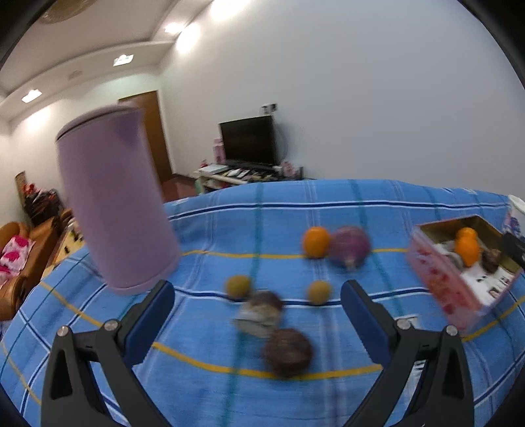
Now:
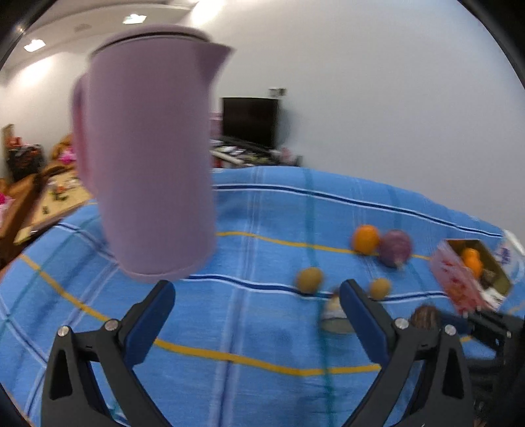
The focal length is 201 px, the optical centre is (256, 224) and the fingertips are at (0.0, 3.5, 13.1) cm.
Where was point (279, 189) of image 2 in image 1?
[231, 207]
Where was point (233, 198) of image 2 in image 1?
[194, 222]
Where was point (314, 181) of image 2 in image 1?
[264, 194]
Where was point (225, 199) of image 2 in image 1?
[189, 224]
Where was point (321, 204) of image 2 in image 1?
[270, 214]
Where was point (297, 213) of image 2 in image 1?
[247, 226]
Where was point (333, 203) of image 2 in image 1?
[284, 211]
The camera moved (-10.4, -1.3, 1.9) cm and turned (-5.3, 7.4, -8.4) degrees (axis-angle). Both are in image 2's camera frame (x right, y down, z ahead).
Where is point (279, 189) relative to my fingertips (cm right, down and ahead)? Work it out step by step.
In image 1: (231, 207)
Lens distortion: small
With the camera's turn undone = (231, 207) rotated by (5.3, -7.4, 8.4) degrees = (208, 182)
Parallax in x = 208 - 279 = -71 px
Pixels from centre = 208 - 256 = -48 px
Depth = (focal length × move right - pixels from centre × move ahead) / parallax = (201 × (-10.4) - (-48) × 1.9) / (-71) = (-2090.4 - (-91.2)) / (-71) = -1999.2 / (-71) = 28.2 cm
Right of the camera ≈ 3.2 cm
Down from the camera ≈ -5.1 cm
From the fingertips = (right, down, depth) - fingertips = (3.2, -5.1, 28.2) - (0.0, 3.5, 13.1) = (3.2, -8.6, 15.1) cm
Between the fingers? no
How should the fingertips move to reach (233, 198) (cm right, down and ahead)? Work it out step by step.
In image 1: (194, 222)
Lens distortion: small
With the camera's turn undone = (194, 222) rotated by (5.3, -7.4, 8.4) degrees = (166, 191)
Parallax in x = 166 - 233 = -67 px
Pixels from centre = 166 - 256 = -90 px
Depth = (focal length × move right - pixels from centre × move ahead) / parallax = (201 × (-10.4) - (-90) × 1.9) / (-67) = (-2090.4 - (-171)) / (-67) = -1919.4 / (-67) = 28.6 cm
Right of the camera = (x - centre x) × depth / focal length = (233 - 256) × 28.6 / 201 = -3.3 cm
Down from the camera = (y - centre y) × depth / focal length = (198 - 224) × 28.6 / 201 = -3.7 cm
From the fingertips = (right, down, depth) - fingertips = (-3.3, -3.7, 28.6) - (0.0, 3.5, 13.1) = (-3.3, -7.2, 15.5) cm
Between the fingers? no
